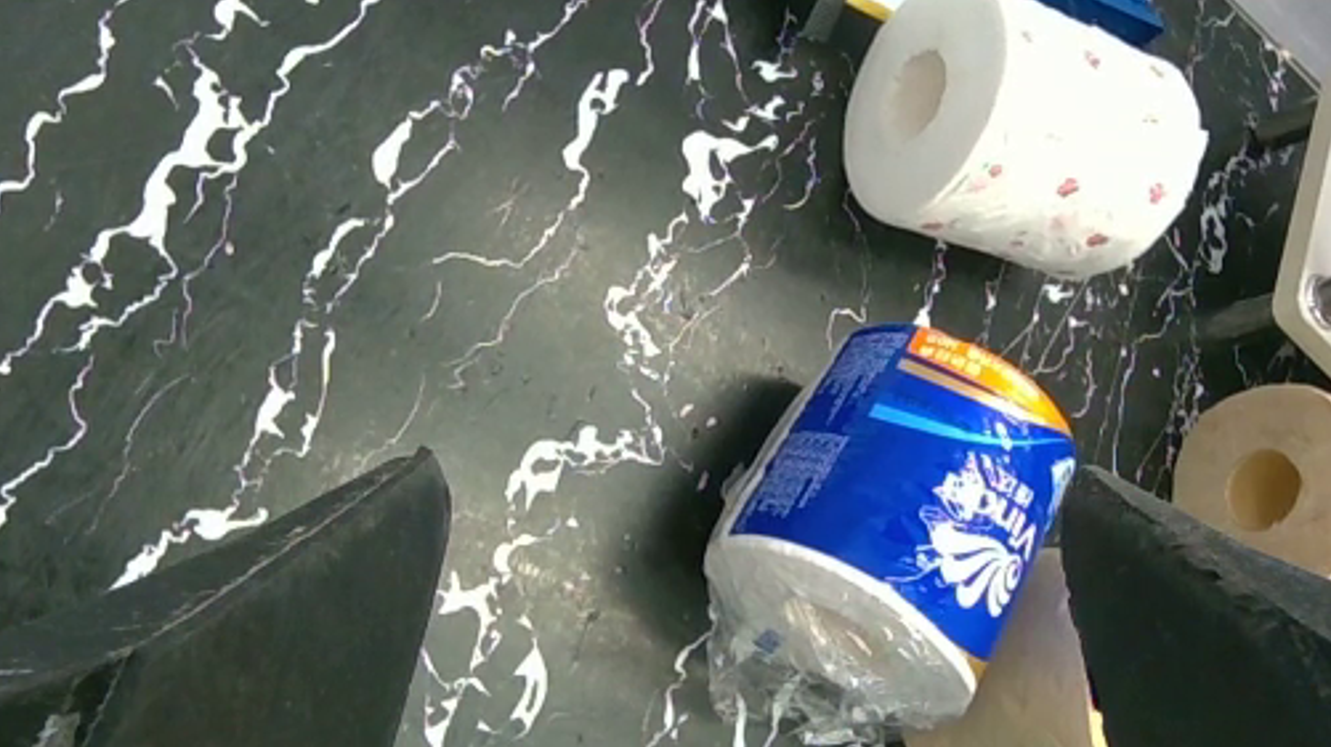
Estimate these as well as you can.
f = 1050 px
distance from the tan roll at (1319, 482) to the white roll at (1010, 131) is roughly 23.5 centimetres
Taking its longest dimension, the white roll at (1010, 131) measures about 15.3 centimetres.
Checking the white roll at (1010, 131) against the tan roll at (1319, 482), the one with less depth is the white roll.
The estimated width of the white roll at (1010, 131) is 9.8 centimetres.
